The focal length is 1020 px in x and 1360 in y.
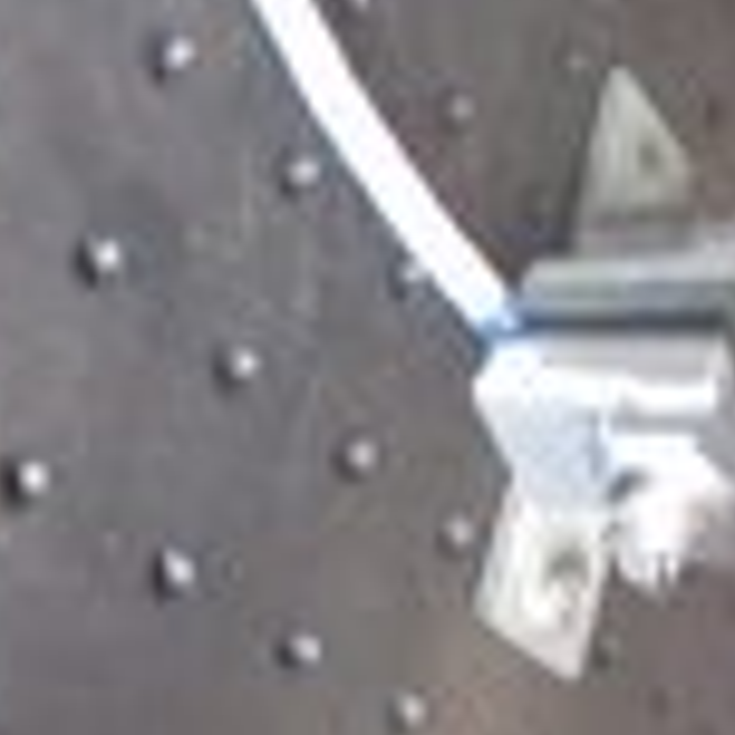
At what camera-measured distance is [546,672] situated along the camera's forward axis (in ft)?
0.626

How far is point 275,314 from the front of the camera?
15.1 cm

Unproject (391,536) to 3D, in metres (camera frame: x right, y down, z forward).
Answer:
(0.004, 0.021, 0.166)

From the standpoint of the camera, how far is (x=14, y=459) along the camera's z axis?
0.125 metres

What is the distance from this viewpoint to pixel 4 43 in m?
0.124

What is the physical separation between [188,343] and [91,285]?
0.016 meters

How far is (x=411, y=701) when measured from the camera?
16.9 centimetres

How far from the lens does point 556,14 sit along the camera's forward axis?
193 mm

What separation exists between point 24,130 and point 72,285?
0.017 m

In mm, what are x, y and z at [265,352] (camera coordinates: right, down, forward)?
(-15, -2, 150)

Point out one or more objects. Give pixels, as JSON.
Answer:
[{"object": "cable", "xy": [333, 62]}]

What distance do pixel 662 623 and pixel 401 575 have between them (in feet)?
0.260

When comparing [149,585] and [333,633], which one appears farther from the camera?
[333,633]

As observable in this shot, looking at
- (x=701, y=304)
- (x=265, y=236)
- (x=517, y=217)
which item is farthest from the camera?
(x=517, y=217)

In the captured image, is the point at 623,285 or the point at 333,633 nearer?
the point at 623,285

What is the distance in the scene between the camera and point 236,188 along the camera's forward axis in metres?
0.147

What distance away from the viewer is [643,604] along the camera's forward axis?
0.694 feet
